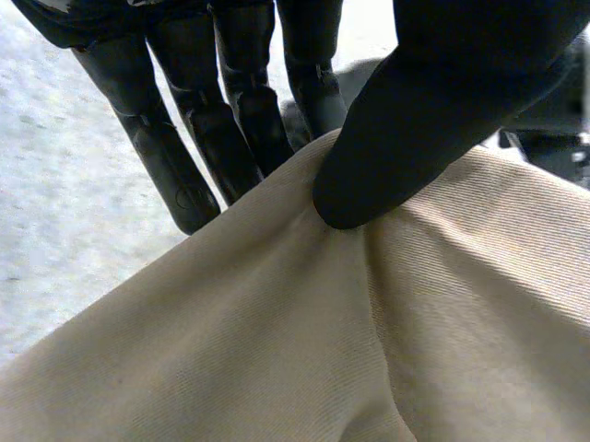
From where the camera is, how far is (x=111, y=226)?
62.8 cm

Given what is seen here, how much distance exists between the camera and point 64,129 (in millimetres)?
590

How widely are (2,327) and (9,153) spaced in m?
0.253

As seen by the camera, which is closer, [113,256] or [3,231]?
[3,231]

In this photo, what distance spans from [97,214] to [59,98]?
19.7 cm

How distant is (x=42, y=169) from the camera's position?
0.561m

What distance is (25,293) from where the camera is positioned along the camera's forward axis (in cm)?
52.8

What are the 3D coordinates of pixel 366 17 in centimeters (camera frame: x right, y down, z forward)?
(27.2, -80.0, 138.5)

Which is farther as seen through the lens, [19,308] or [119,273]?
[119,273]

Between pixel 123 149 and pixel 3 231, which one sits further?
pixel 123 149

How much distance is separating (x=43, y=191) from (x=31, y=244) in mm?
83

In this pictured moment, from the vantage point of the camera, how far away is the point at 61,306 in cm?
56.0

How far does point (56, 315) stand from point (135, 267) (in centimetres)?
14.1

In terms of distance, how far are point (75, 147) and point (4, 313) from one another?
27.4cm

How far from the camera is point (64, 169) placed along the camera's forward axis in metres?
0.584

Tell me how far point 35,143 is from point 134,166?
155mm

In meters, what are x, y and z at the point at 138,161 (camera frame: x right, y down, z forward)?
(-0.295, -0.118, 0.678)

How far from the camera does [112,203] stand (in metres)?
0.634

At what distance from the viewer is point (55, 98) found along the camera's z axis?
0.585m

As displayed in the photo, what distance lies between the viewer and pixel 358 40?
1323mm

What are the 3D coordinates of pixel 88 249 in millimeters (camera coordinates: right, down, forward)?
(-345, 42, 597)
